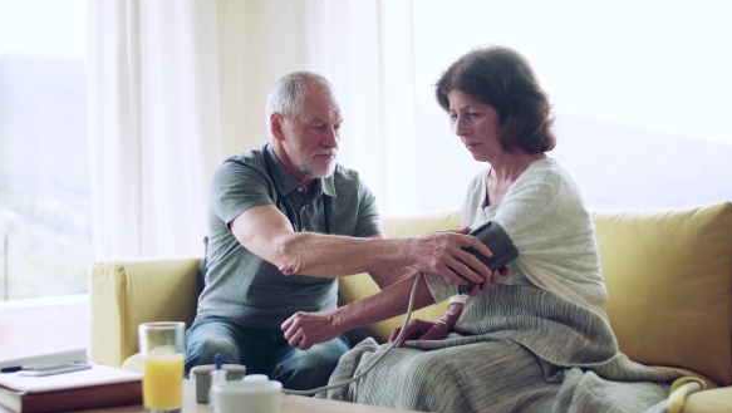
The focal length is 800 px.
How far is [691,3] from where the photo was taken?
8.31 ft

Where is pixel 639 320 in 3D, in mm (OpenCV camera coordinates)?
(662, 276, 1923)

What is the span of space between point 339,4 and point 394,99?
0.52m

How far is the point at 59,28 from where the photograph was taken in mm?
3225

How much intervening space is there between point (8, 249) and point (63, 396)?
1.96 metres

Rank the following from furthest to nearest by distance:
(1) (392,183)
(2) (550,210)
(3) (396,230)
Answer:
(1) (392,183)
(3) (396,230)
(2) (550,210)

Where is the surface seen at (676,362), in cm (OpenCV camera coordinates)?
(73, 37, 188)

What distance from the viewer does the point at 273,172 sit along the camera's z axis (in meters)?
2.22

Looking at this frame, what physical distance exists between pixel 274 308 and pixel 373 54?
4.75 feet

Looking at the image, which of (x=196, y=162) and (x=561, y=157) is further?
(x=196, y=162)

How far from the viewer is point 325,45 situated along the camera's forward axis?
11.3 ft

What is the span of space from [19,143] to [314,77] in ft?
4.90

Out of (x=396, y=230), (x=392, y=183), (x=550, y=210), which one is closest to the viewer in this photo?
(x=550, y=210)

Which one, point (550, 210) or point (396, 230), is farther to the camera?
point (396, 230)

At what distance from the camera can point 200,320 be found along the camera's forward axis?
7.19 feet

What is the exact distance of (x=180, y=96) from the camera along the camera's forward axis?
11.3 ft

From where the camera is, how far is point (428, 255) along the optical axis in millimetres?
1694

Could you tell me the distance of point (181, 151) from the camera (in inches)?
135

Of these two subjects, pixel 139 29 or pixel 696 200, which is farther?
pixel 139 29

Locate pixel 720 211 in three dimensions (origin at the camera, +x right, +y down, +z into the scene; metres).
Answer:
(0.84, 0.01, 1.89)

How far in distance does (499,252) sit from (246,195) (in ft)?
2.39

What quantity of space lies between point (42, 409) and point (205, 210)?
224 cm

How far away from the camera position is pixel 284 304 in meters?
2.16
